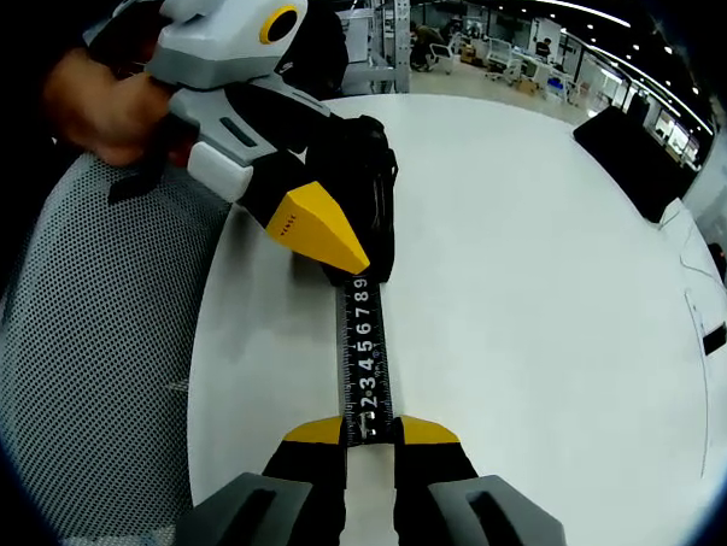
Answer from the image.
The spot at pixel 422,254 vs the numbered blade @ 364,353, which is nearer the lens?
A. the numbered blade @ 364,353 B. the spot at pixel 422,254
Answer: A. the numbered blade @ 364,353
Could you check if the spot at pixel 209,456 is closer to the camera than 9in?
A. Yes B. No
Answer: A. Yes
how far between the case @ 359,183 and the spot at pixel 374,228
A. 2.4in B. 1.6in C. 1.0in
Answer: C. 1.0in
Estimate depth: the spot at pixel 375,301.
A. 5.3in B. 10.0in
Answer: A. 5.3in
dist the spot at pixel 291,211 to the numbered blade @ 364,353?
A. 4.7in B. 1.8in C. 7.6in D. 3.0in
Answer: D. 3.0in
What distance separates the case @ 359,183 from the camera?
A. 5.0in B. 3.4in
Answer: A. 5.0in
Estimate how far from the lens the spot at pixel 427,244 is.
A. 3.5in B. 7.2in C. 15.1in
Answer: B. 7.2in
